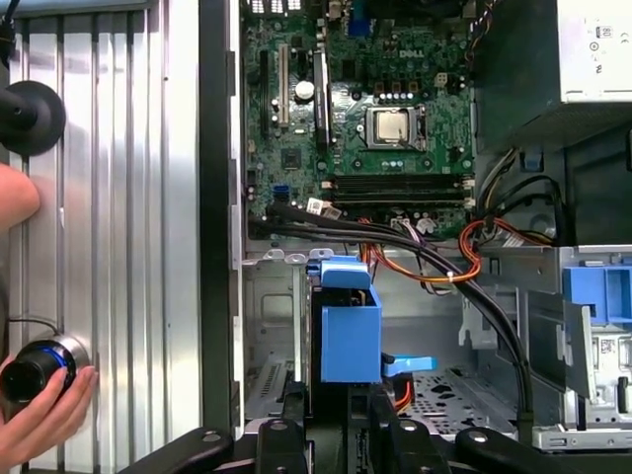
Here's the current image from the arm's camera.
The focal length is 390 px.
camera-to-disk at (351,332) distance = 129 mm
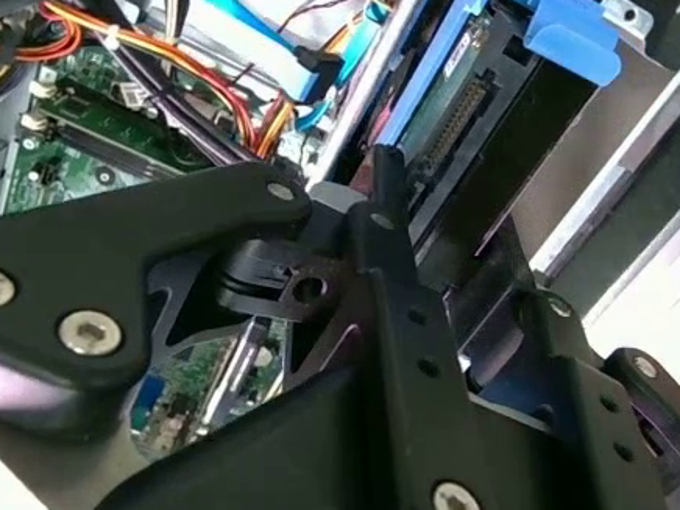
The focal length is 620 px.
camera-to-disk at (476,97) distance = 132 mm
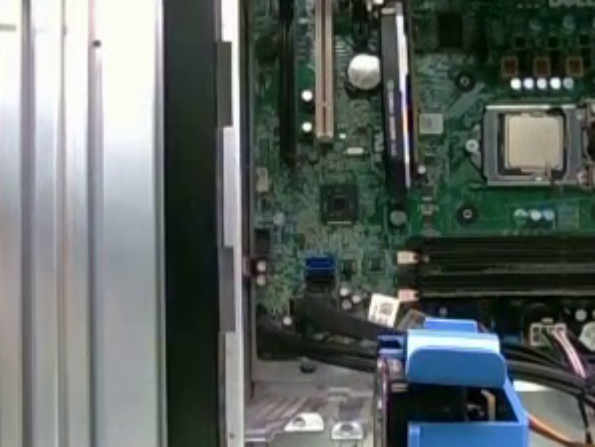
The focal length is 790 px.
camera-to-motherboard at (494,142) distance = 432 mm
